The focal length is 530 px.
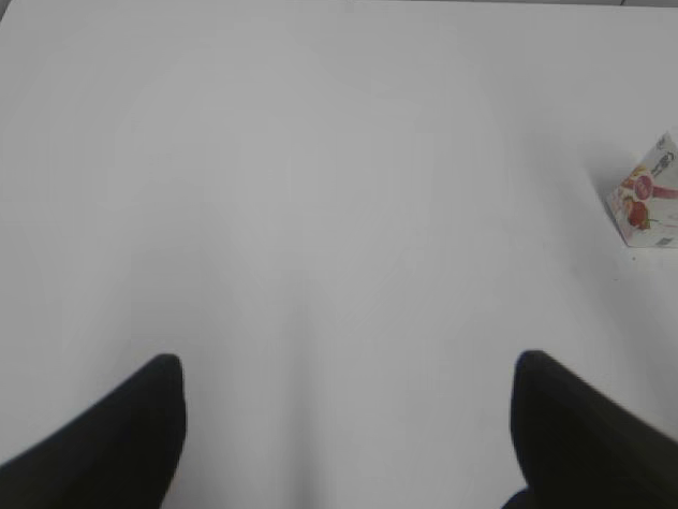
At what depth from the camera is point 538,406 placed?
0.106 meters

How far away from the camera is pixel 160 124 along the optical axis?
0.502m

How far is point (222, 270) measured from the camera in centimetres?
41.1

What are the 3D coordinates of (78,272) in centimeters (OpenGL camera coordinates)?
(-19.7, -1.3, -40.2)

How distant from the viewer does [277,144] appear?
0.497 m

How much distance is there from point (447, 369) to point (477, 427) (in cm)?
4.2

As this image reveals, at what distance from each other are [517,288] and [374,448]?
0.172 meters

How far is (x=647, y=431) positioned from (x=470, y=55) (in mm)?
585

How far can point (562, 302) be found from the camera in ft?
1.365

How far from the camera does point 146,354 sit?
368 millimetres

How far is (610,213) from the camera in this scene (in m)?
0.474

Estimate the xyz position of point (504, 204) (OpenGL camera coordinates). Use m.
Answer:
(0.148, 0.045, -0.472)

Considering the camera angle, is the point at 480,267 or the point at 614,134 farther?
the point at 614,134

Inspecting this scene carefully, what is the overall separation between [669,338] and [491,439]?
0.554 feet

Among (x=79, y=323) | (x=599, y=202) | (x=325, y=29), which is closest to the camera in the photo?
(x=79, y=323)

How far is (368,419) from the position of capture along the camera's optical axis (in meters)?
0.353

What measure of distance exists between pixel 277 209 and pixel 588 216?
0.274 meters

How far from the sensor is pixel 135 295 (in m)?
0.393

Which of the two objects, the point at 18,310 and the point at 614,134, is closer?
the point at 18,310

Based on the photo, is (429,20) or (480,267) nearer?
(480,267)

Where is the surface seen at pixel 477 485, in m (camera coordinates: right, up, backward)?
(0.086, -0.142, -0.334)

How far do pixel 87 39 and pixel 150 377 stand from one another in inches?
23.05

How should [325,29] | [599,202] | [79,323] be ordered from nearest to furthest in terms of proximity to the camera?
1. [79,323]
2. [599,202]
3. [325,29]
